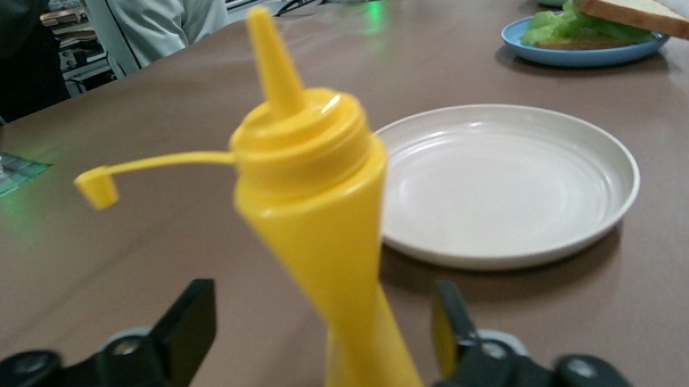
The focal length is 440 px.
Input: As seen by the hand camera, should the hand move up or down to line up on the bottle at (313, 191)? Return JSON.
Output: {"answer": "up"}
